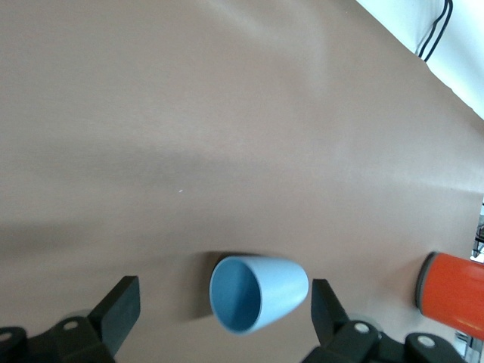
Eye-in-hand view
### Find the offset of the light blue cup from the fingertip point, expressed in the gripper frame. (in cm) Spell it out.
Three centimetres right, six centimetres down, twelve centimetres forward

